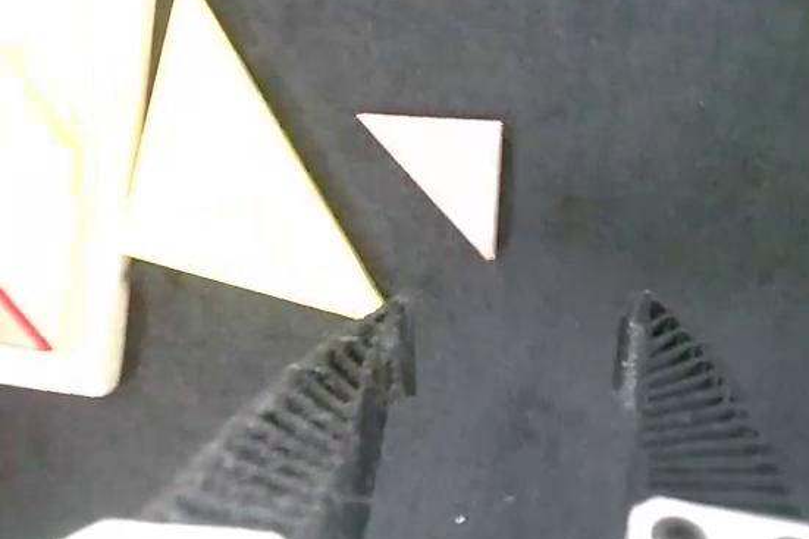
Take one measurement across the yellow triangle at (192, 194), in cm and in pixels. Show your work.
Actual span: about 4.8 cm
Endpoints: (124, 235), (287, 138)
Span in pixels = sqrt((287 - 124)^2 + (235 - 138)^2) = 190 px
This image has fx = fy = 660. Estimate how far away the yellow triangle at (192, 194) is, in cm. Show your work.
Distance from the camera = focal length * actual span / span in pixels = 660 * 4.8 / 190 = 16.7 cm
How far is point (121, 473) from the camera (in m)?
0.180
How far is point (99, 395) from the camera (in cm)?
17.6
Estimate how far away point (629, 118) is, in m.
0.175
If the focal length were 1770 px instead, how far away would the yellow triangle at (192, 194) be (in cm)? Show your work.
Distance from the camera = focal length * actual span / span in pixels = 1770 * 4.8 / 190 = 44.7 cm
